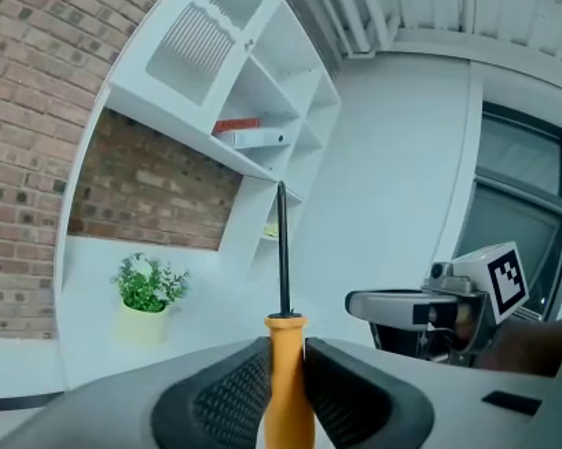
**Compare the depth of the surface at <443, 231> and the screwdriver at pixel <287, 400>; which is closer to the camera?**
the screwdriver at pixel <287, 400>

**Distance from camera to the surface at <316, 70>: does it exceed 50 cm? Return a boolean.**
true

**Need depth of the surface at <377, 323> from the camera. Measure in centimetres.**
17.1 cm

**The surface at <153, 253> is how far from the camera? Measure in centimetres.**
75.4 cm

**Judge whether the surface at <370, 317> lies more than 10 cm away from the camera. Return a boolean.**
true

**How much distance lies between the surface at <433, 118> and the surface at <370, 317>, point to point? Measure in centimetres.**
152.2 cm

